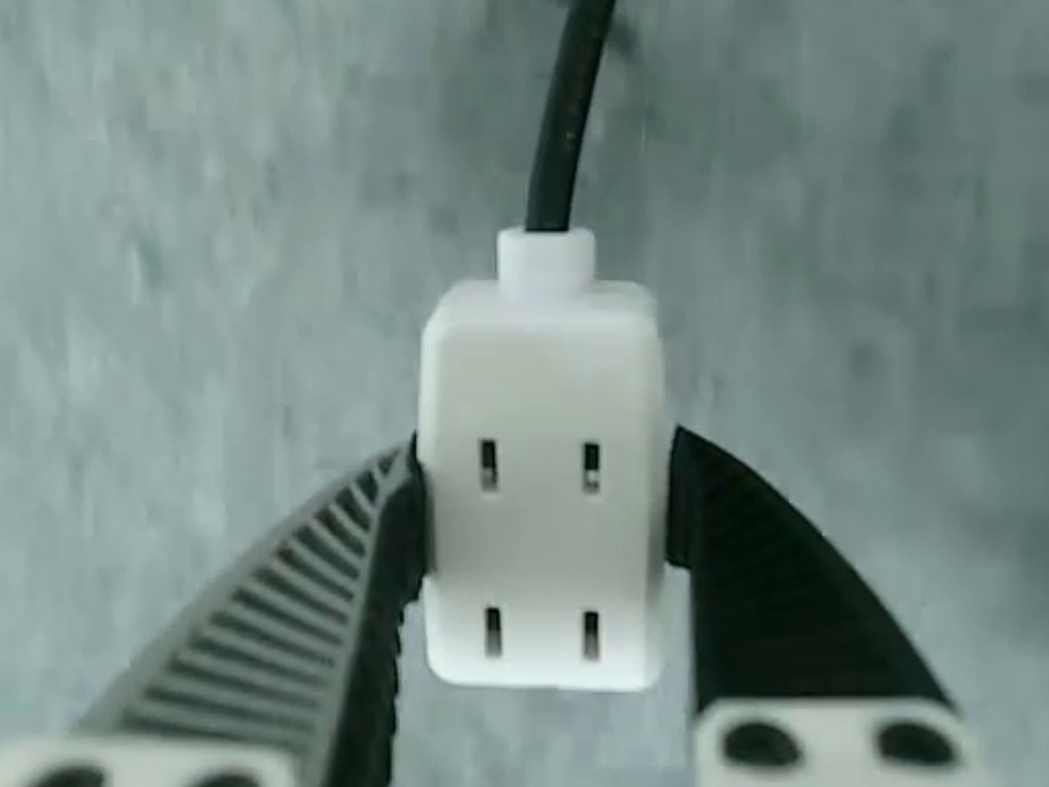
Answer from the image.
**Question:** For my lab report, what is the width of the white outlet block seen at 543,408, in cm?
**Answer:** Around 3.2 centimeters, I'd say.

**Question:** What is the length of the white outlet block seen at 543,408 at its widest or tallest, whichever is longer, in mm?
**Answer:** Roughly 58 millimeters.

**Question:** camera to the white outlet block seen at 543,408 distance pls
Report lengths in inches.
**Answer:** The white outlet block seen at 543,408 sits about 4.5 inches away.

